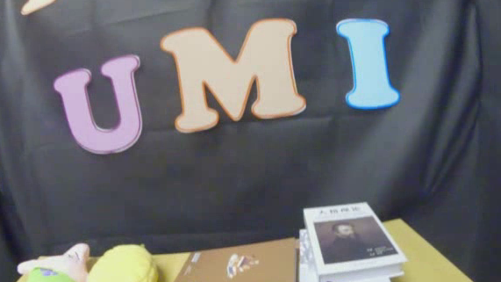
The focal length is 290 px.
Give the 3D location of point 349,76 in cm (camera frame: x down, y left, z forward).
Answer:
(-21.8, -27.7, 77.5)

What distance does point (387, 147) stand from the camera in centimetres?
80.4

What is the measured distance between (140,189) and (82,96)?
0.379 meters

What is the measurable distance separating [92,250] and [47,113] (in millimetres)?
568

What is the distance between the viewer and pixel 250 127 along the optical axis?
797mm

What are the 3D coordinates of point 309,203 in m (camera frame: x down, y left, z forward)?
(0.217, -0.178, 0.838)

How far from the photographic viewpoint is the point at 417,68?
0.763 meters

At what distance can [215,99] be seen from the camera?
0.780 m

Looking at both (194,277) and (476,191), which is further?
(476,191)

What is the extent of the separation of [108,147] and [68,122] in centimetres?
17.4

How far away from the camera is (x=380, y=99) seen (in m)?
0.788

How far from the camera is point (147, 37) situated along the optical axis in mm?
740

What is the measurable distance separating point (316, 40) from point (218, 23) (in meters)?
0.276

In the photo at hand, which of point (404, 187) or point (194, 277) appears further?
point (404, 187)

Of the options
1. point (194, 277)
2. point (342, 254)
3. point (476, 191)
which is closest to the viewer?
point (342, 254)

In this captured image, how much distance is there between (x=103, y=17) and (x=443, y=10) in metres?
1.073

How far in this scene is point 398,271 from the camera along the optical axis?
1.292ft

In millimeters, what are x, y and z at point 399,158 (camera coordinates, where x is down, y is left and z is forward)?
(50, -456, 799)

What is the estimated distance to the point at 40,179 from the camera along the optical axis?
2.625 ft

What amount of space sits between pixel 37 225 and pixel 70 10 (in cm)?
87.1

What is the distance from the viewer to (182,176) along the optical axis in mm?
818

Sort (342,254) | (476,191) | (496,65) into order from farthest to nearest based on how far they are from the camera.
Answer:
(476,191)
(496,65)
(342,254)

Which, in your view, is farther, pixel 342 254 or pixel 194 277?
pixel 194 277
